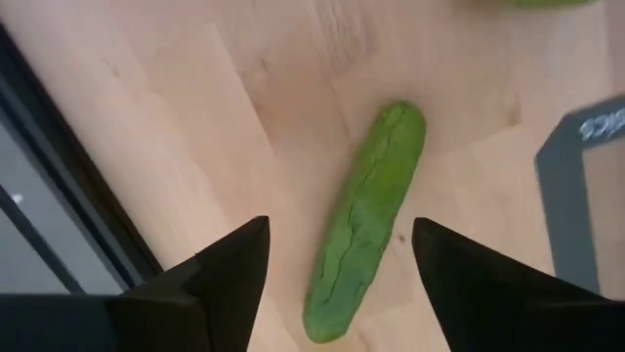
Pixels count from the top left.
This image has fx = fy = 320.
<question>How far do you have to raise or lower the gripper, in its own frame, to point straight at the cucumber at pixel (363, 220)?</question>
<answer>2.4 cm down</answer>
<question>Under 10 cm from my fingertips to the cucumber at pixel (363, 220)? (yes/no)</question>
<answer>yes</answer>
